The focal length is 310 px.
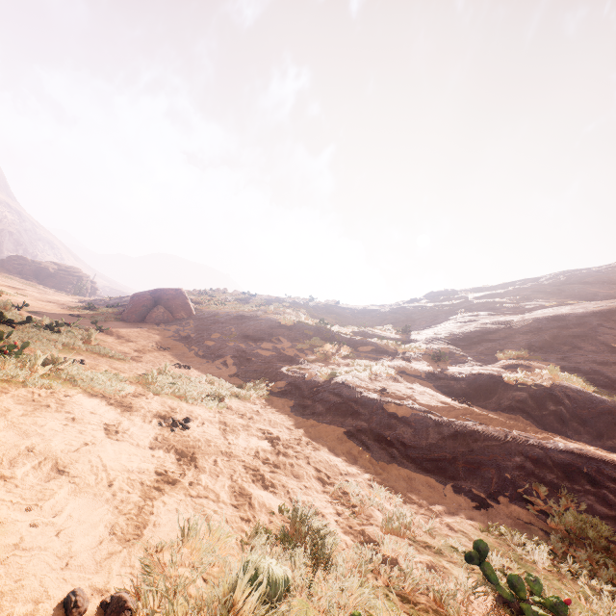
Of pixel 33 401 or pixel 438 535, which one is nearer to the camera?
pixel 438 535

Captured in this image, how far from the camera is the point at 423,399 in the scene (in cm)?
766

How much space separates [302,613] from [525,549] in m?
3.14

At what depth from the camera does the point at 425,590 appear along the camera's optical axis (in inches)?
107

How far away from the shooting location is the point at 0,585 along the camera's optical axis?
5.26 feet

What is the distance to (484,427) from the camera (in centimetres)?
614

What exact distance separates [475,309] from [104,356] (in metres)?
23.0

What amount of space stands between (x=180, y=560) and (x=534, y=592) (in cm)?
314

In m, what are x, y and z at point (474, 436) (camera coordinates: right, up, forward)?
(3.19, -2.47, 5.91)

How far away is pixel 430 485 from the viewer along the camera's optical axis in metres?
5.03

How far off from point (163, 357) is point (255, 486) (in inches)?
343

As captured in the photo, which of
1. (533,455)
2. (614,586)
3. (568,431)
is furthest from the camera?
(568,431)

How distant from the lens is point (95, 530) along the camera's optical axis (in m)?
2.18

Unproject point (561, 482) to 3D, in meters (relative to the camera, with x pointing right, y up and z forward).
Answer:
(3.97, -2.74, 4.82)

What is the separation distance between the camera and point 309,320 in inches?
767

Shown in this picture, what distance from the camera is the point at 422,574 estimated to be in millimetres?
2949

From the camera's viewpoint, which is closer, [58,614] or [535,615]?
[58,614]

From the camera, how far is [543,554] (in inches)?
137

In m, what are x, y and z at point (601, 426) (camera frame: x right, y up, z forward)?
(6.57, -2.66, 6.90)

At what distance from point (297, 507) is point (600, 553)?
373cm

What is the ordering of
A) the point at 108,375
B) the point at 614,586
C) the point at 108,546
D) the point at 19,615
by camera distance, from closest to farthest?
the point at 19,615 < the point at 108,546 < the point at 614,586 < the point at 108,375

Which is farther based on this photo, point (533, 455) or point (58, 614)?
point (533, 455)

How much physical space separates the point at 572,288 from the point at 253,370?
26.8m
